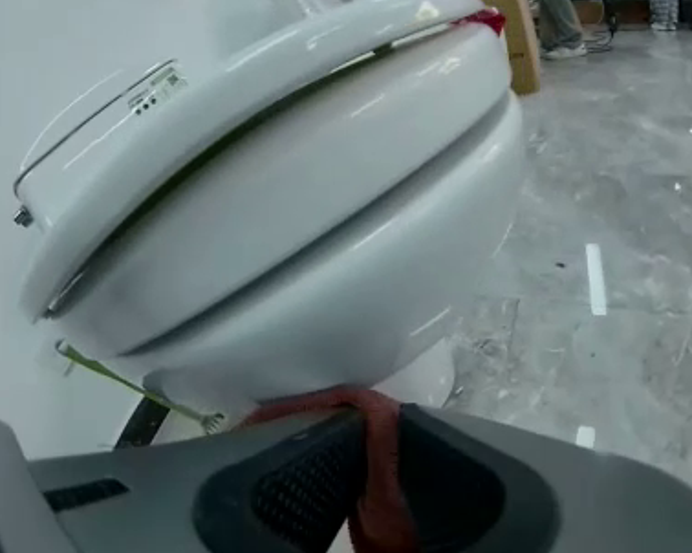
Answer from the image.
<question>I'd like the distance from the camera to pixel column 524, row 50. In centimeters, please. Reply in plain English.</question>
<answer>The estimated depth of pixel column 524, row 50 from the camera is 87.4 cm.</answer>
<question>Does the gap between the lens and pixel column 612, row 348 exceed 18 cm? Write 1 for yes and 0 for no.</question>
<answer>1</answer>
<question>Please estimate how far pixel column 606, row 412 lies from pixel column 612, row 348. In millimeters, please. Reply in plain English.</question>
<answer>Measured in 3D, the distance from pixel column 606, row 412 to pixel column 612, row 348 is 100 mm.</answer>
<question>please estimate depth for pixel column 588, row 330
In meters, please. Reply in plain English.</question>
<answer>The camera is separated from pixel column 588, row 330 by 0.330 m.</answer>
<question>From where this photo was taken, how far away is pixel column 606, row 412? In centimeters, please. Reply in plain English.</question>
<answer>The camera sees pixel column 606, row 412 at a depth of 25.0 cm.</answer>
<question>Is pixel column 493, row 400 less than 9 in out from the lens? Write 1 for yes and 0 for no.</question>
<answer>0</answer>
